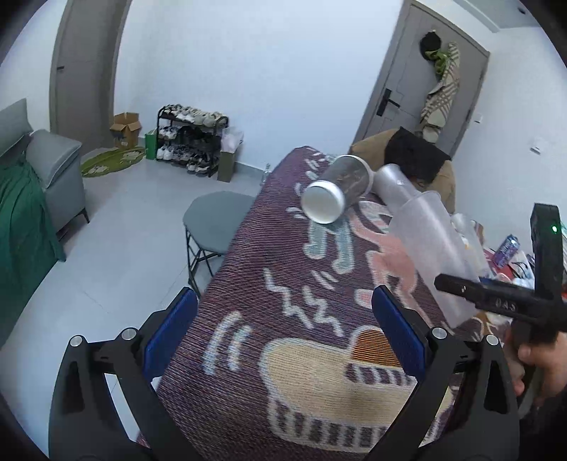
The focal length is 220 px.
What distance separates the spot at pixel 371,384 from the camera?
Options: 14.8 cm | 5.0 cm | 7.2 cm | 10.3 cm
14.8 cm
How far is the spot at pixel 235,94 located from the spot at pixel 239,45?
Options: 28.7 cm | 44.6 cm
44.6 cm
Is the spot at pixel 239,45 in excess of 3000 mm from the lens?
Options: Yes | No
No
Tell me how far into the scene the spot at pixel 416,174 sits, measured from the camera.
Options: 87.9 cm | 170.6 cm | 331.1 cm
87.9 cm
